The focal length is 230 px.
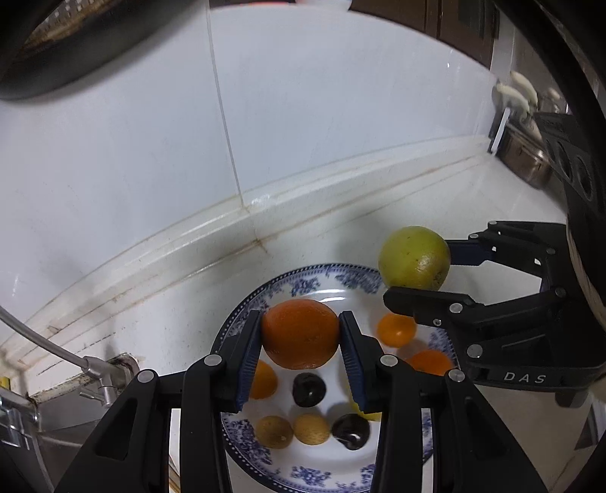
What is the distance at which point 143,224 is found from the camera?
0.20 m

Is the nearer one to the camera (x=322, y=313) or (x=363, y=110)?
(x=322, y=313)

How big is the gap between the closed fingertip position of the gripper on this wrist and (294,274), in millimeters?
59

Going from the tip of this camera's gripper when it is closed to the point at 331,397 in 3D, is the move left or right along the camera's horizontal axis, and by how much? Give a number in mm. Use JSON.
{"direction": "right", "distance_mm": 21}

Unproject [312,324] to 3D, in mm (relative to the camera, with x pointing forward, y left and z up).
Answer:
(97, -5, -29)

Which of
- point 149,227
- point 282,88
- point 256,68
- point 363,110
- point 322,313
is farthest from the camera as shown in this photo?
point 363,110

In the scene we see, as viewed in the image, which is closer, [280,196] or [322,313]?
[322,313]

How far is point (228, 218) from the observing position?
0.781 ft

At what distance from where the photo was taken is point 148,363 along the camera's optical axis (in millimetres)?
140

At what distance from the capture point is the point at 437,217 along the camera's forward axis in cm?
25.5

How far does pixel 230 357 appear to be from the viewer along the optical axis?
0.08 metres

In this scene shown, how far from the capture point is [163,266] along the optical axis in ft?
0.65

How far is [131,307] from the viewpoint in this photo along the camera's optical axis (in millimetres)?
169

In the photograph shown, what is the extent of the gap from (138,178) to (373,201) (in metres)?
0.26

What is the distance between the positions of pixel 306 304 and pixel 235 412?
0.06 meters

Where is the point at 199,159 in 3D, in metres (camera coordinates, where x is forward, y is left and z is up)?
(0.198, 0.098, 0.096)

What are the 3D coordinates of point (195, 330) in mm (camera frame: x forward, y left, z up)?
(161, 81, -56)

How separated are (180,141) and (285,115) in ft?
0.36

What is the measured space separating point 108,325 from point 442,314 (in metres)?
0.26

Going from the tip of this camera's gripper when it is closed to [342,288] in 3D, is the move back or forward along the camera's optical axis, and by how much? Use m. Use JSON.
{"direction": "forward", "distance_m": 0.052}

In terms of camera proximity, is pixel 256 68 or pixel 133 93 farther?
pixel 256 68

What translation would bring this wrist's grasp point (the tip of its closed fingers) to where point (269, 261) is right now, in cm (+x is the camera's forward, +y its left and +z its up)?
(7.4, 2.7, 3.1)

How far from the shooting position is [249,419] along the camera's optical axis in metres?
0.12

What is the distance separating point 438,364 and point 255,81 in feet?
0.90

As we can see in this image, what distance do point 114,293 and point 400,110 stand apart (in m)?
0.43

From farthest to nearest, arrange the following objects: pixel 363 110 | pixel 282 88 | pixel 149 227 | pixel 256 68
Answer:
pixel 363 110 > pixel 149 227 > pixel 282 88 > pixel 256 68

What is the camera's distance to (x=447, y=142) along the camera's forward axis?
0.37 meters
